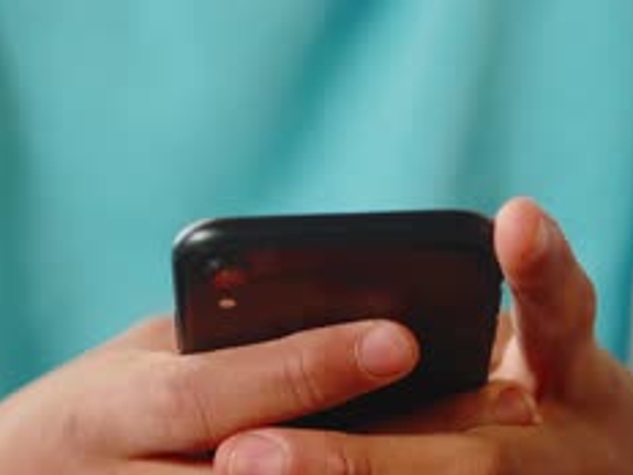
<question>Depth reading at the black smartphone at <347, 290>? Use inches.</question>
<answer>Around 16.6 in.</answer>
